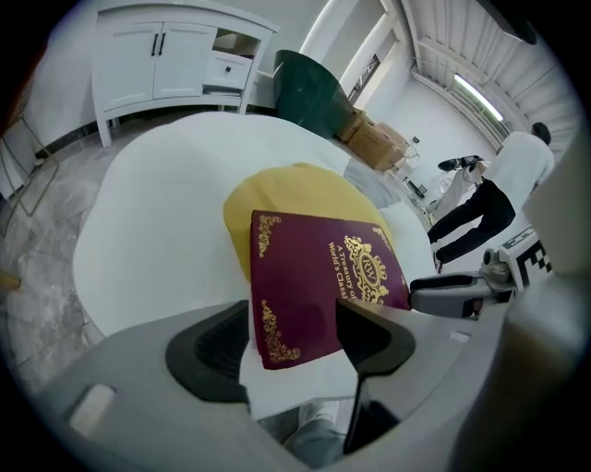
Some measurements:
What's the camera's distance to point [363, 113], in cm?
141.0

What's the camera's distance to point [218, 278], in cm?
15.9

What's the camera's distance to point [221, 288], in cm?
15.5

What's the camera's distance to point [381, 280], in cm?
16.1

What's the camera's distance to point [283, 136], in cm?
43.1

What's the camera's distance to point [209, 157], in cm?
24.4

